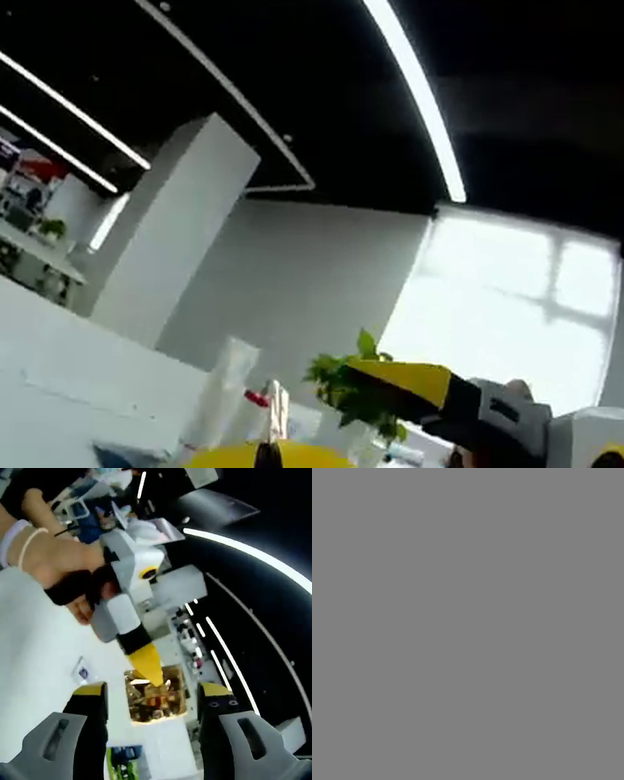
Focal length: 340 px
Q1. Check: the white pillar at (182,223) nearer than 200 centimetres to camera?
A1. no

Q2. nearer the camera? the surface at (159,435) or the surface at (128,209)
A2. the surface at (159,435)

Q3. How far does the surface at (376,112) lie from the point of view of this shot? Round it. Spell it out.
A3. two hundred forty-one centimetres

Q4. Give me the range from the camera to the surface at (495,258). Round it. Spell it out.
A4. two hundred forty centimetres

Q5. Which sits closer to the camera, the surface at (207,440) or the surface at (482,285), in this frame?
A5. the surface at (207,440)

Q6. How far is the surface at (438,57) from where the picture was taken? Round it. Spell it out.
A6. one hundred seventy-nine centimetres

